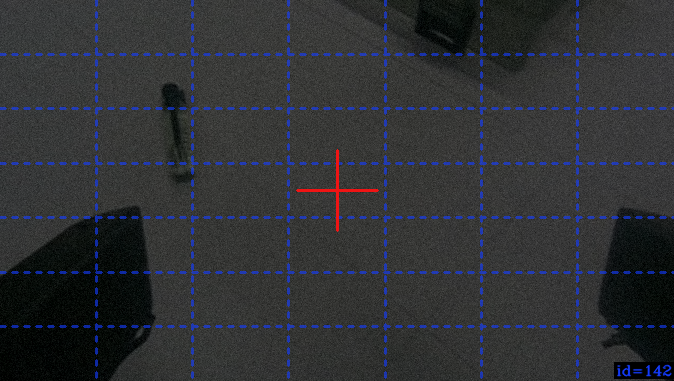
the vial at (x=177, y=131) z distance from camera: 7.9 inches
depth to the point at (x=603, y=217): 7.0 inches
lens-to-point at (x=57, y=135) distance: 8.3 inches
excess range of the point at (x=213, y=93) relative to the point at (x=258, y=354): 2.3 inches
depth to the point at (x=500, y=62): 8.4 inches
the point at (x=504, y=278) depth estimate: 6.6 inches
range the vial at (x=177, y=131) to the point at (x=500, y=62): 5.9 inches
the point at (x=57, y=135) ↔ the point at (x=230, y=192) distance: 3.6 inches
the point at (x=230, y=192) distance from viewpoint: 7.5 inches
